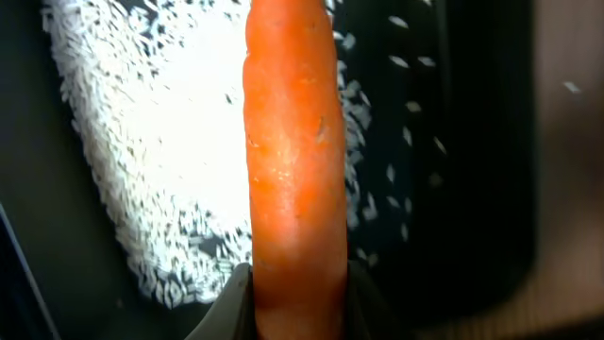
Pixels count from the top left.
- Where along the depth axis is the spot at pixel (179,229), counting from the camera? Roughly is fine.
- Around 145 millimetres
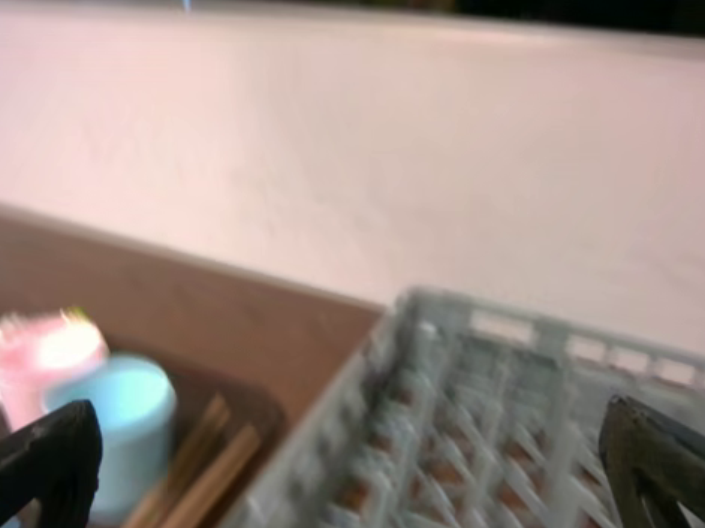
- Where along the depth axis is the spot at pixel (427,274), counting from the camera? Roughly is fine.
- Around 641 millimetres
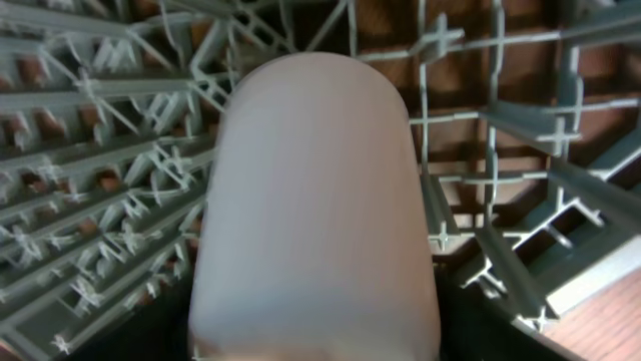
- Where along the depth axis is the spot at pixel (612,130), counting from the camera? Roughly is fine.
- Around 180 millimetres
